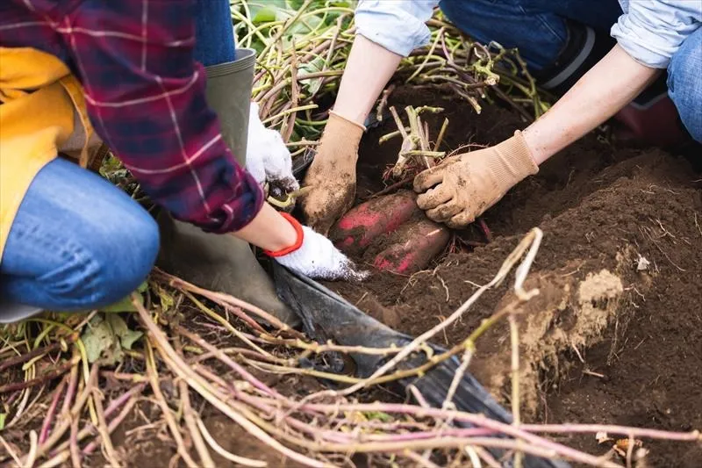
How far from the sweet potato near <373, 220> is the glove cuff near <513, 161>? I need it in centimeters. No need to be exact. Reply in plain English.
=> Somewhere around 21 cm.
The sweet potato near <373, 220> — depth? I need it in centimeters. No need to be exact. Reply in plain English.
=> Depth: 145 cm.
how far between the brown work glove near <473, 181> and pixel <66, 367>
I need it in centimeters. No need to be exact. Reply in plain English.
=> It's about 59 cm.
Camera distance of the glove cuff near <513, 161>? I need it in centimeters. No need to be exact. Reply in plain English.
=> That's 146 cm.
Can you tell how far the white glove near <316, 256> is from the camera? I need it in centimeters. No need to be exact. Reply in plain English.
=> It's 133 cm away.
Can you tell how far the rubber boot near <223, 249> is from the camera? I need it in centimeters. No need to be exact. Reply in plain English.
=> Approximately 130 cm.
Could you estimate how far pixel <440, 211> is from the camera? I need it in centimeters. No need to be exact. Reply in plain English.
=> It's about 144 cm away.
